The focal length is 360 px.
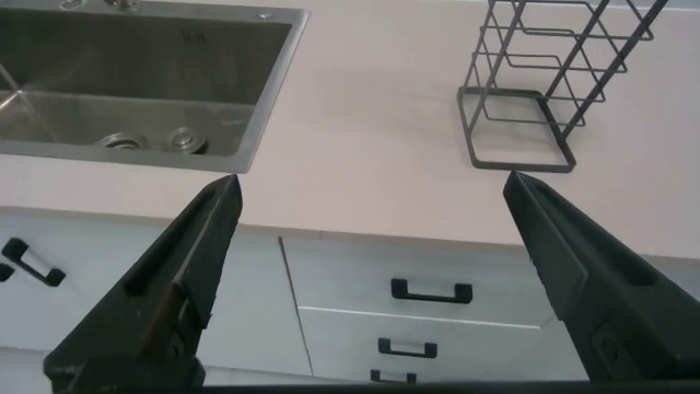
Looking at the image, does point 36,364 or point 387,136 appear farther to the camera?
point 36,364

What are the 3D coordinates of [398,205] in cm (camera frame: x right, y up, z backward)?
(5.5, -0.2, -39.4)

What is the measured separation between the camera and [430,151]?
1.480 feet

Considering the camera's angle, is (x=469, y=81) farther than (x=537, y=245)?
Yes

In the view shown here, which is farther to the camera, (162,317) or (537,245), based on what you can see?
(537,245)

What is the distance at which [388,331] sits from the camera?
2.102 feet

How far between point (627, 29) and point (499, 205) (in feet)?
2.201

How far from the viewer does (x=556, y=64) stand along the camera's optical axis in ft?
2.046

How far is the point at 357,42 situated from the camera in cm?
63.7

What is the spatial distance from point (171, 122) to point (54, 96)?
0.304 metres

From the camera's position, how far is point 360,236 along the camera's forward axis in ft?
1.219

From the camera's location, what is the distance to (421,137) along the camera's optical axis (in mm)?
469

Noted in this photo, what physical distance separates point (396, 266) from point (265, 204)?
0.181 meters

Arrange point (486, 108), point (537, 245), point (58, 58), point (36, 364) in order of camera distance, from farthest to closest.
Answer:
point (36, 364) > point (58, 58) > point (486, 108) > point (537, 245)

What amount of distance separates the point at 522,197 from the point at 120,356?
114mm

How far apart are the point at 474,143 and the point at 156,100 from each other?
0.698 m

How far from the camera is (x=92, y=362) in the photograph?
0.206 ft

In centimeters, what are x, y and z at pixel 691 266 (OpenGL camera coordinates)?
(37.2, -6.9, -38.0)

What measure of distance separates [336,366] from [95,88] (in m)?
0.847

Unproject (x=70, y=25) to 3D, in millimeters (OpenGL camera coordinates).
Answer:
(-557, 355, -701)

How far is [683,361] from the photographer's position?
0.061 meters

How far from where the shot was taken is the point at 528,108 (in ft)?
1.696

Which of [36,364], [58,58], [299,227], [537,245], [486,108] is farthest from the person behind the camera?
[36,364]
